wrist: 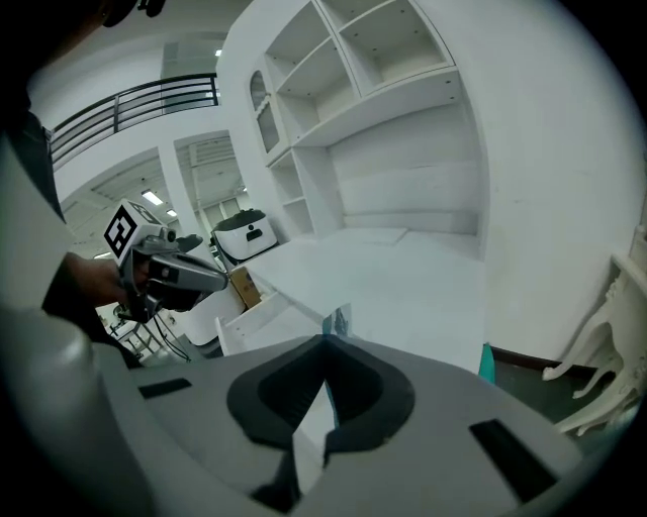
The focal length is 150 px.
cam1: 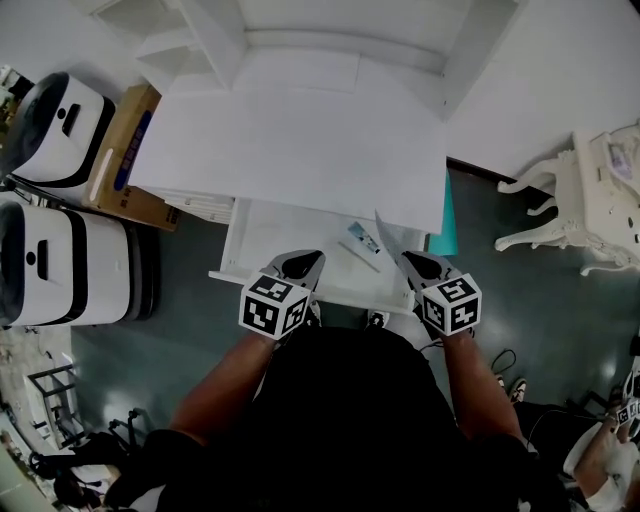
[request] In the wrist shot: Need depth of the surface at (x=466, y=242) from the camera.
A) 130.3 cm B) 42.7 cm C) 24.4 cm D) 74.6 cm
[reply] B
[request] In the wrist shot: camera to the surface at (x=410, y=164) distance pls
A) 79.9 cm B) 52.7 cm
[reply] B
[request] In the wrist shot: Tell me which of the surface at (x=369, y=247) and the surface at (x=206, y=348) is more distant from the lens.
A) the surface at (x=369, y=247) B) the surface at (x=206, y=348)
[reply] B
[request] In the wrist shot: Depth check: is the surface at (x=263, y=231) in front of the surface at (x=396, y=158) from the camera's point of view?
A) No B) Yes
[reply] A
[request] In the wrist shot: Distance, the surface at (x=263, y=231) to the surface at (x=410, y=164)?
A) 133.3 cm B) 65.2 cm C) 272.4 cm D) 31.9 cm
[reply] A
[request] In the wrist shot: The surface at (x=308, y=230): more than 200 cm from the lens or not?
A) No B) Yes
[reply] A
